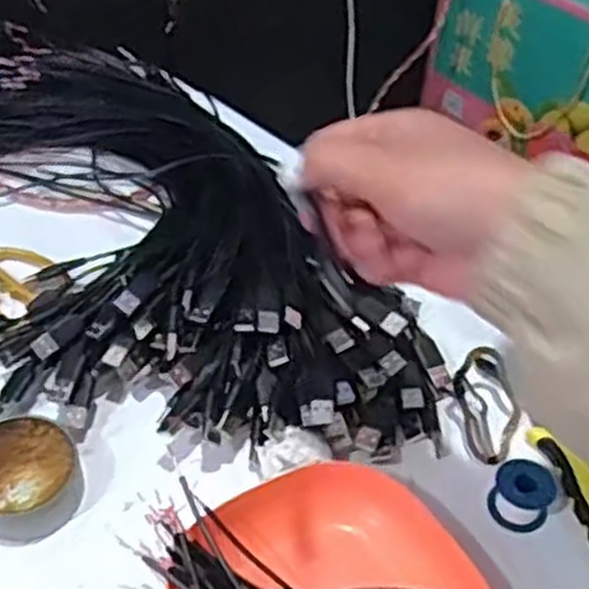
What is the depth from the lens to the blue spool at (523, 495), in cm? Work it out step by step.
Edges: (522, 458), (522, 533)
Actual size across the view ≈ 3.9 cm
Size in pixels = 533 - 458 = 75 px
Focal length ≈ 880 px
Distance from the camera = focal length * actual size / size in pixels = 880 * 3.9 / 75 = 45.8 cm
